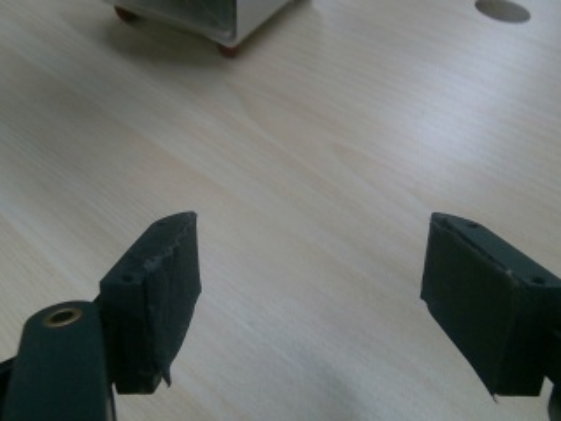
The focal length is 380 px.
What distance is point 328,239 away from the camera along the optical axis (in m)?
0.183

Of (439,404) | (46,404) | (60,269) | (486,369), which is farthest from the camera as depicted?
(60,269)

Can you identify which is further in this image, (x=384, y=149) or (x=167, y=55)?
(x=167, y=55)

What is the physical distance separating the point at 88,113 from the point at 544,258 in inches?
10.18

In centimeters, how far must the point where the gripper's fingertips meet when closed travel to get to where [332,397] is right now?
7.0

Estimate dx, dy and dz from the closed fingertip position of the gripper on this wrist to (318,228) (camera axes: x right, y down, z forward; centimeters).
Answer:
(1.1, 0.2, 7.4)

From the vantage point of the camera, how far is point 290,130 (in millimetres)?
227

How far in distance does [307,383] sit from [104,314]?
0.098 meters

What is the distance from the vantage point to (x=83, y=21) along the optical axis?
0.285 m

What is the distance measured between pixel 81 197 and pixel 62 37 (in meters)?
0.156

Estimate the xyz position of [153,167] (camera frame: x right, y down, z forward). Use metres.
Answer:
(-0.068, -0.023, 0.202)

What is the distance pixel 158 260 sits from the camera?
0.243 ft

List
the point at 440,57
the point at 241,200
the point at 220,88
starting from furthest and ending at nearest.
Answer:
the point at 440,57 → the point at 220,88 → the point at 241,200

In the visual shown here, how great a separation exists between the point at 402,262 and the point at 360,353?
0.161 feet

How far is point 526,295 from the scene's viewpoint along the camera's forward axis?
67 mm

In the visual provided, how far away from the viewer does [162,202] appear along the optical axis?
0.188m

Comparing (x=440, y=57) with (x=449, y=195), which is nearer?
(x=449, y=195)

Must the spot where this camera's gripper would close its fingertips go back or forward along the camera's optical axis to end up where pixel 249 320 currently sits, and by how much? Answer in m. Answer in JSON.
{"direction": "forward", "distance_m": 0.044}

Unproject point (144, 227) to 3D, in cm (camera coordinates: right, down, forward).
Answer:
(-6.4, 0.8, 17.9)

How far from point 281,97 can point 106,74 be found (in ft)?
0.381

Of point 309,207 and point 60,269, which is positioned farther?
point 309,207

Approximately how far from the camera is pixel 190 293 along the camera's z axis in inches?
3.65

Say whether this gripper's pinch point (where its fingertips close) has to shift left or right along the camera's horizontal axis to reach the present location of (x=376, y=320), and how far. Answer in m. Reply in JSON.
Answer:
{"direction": "right", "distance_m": 0.033}

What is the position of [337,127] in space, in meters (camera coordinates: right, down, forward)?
(0.035, -0.051, 0.232)

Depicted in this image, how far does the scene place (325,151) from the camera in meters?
0.218

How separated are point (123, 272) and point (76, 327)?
0.039 ft

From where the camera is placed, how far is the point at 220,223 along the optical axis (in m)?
0.183
